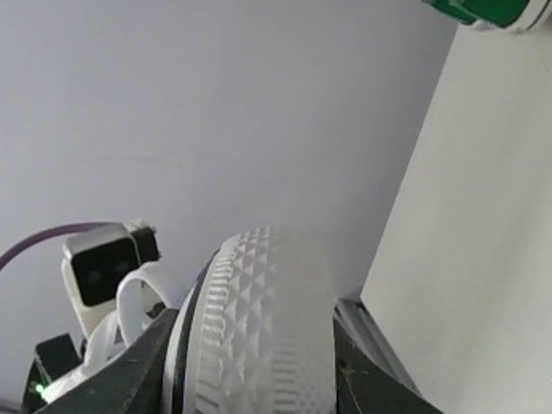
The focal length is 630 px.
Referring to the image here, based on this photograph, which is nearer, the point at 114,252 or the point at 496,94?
the point at 114,252

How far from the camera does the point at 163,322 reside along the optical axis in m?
0.127

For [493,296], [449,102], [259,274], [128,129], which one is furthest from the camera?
[128,129]

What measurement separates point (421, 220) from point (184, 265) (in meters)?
0.339

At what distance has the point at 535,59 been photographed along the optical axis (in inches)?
24.06

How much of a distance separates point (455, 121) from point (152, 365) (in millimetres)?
686

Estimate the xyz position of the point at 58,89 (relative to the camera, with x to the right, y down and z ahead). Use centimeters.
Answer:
(-27.1, -14.5, 77.7)

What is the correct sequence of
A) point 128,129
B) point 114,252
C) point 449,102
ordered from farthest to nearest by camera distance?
point 128,129 > point 449,102 > point 114,252

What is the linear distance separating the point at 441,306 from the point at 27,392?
1.414ft

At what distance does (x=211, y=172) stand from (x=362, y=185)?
8.38 inches

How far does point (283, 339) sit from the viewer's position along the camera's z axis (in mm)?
100

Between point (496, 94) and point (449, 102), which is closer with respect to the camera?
point (496, 94)

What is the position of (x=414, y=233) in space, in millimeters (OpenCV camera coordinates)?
(170, 33, 775)

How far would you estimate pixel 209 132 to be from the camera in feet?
2.712

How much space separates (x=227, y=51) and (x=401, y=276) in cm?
35.5

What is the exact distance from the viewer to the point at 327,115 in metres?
0.841

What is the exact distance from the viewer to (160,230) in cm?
86.1

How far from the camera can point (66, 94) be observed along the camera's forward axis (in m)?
0.780

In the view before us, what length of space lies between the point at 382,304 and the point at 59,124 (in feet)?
1.556

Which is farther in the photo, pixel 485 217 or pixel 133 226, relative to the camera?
pixel 485 217

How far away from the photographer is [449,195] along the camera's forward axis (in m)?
0.710

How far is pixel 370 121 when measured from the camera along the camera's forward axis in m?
0.852

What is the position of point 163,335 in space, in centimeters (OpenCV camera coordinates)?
(-2.2, 2.5, 11.8)
